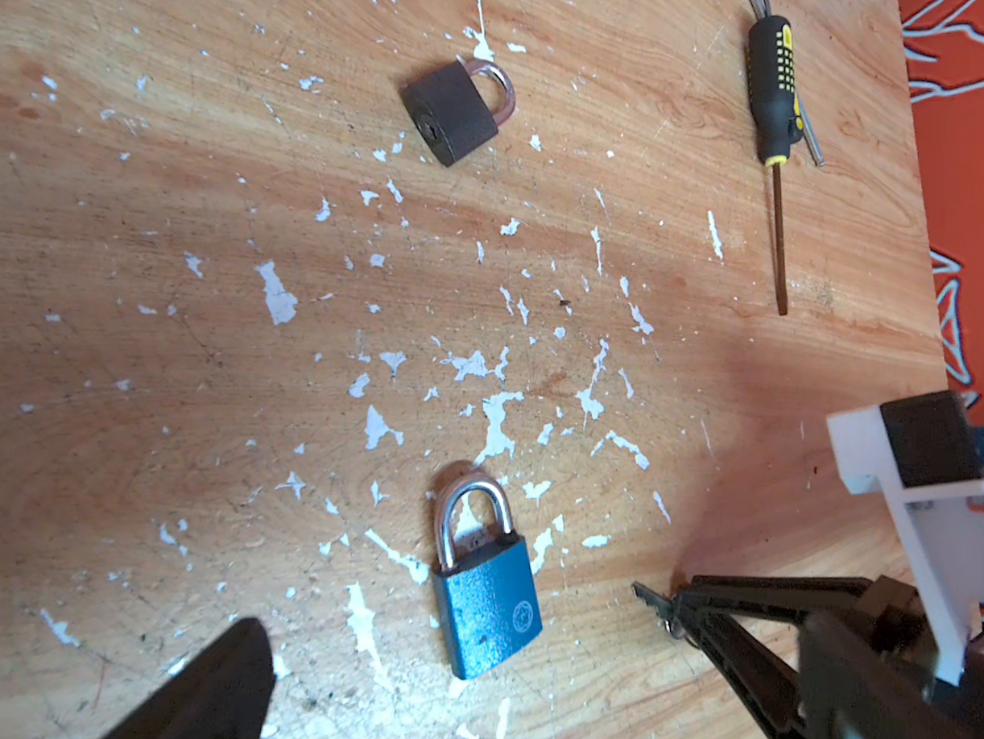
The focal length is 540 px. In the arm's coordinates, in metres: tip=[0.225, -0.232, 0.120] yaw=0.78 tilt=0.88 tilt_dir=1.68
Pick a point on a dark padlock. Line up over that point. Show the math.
Dark padlock: at (456, 122)
Where the gripper would land: (325, 552)
Offset right in the image ~ 0.038 m
Offset up in the image ~ 0.151 m
Image right, in the arm's axes = (cos(yaw), sin(yaw)) = (cos(0.78), sin(0.78)) = (0.711, 0.703)
Image up, in the arm's axes = (-sin(yaw), cos(yaw)) = (-0.703, 0.711)
Move = offset right * image right + offset up * image up = 0.038 * (0.711, 0.703) + 0.151 * (-0.703, 0.711) = (-0.079, 0.134) m
New position = tip + move = (0.225, -0.232) + (-0.079, 0.134) = (0.146, -0.098) m
Distance to move = sqrt((-0.079)**2 + 0.134**2) = 0.156 m
Lined up already (within 0.02 m)? 0.156 >= 0.02, so no
